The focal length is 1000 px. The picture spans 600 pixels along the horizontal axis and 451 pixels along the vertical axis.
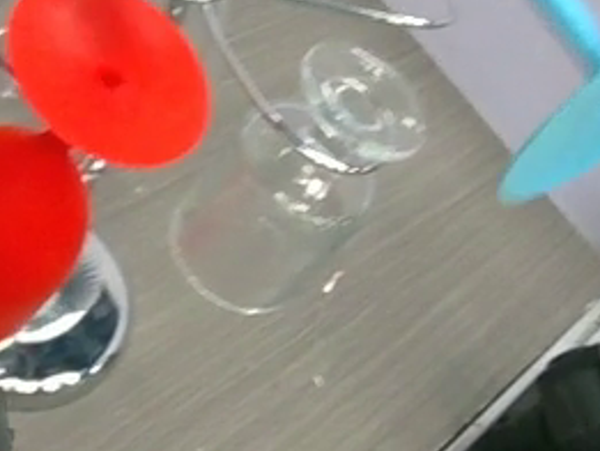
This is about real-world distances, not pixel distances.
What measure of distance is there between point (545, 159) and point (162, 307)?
50.3cm

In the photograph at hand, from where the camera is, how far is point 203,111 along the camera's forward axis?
14.11 inches

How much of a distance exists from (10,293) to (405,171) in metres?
0.536

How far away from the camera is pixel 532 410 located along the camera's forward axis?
0.731 meters

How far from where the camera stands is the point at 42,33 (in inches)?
13.12

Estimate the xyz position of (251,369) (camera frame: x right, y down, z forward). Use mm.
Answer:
(-34, 104, 711)

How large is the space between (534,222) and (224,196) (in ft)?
1.892

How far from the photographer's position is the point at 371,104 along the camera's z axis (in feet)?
1.272

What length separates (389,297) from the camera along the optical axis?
0.804 m

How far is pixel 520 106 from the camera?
3.224 feet

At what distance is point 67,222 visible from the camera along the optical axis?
39.8cm

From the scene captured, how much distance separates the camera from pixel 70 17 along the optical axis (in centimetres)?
34.4

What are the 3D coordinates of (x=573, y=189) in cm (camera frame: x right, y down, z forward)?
(27.9, -3.5, 100.5)

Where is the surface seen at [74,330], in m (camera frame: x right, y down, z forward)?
(-0.145, 0.068, 0.644)

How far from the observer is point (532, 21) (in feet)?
3.069

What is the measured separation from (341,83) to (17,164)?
0.127 meters
